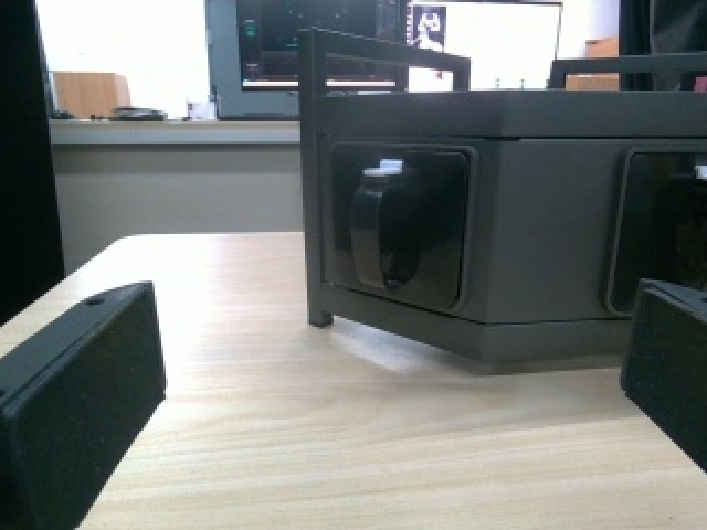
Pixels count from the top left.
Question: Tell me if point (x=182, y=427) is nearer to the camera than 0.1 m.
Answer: nope

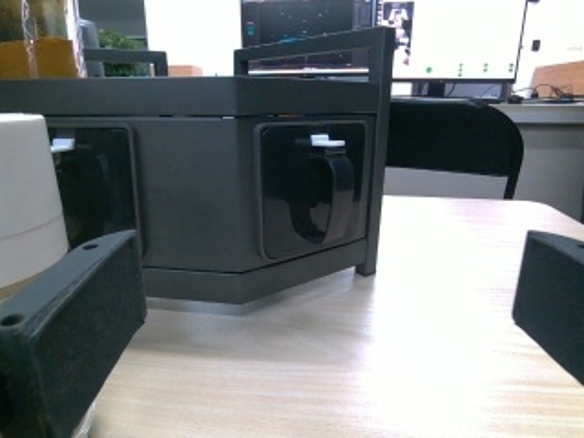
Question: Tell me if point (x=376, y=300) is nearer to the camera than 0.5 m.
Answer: yep

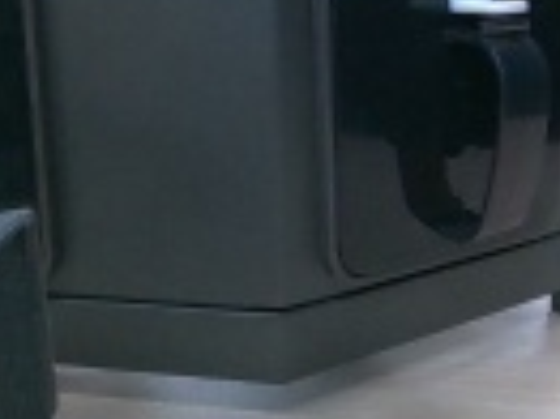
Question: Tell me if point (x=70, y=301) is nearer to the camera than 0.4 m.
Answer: yep

